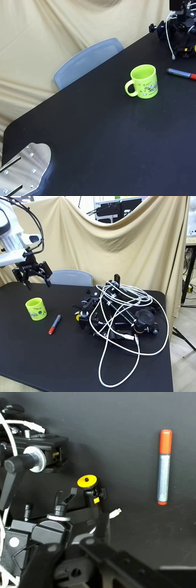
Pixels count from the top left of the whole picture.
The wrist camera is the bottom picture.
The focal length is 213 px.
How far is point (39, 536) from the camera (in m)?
0.31
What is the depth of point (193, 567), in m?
0.45
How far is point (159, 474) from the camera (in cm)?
37.0
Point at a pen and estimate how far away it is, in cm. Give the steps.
Position in the image: (164, 468)
Endpoints: (161, 505), (166, 429)
Size in pixels = sqrt((166 - 161)^2 + (505 - 429)^2) = 76 px
Real size ≈ 13.1 cm
Depth = focal length * real size / size in pixels = 213 * 13.1 / 76 = 36.7 cm
